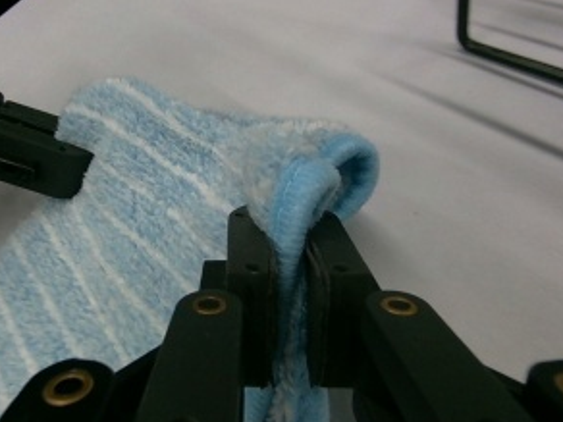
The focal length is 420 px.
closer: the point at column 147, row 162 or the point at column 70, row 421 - the point at column 70, row 421
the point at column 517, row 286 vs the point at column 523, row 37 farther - the point at column 523, row 37
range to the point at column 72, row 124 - 0.161 m
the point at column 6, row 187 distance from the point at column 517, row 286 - 0.234 m
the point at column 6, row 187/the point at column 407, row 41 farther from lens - the point at column 6, row 187
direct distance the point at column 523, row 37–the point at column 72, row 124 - 0.176 m
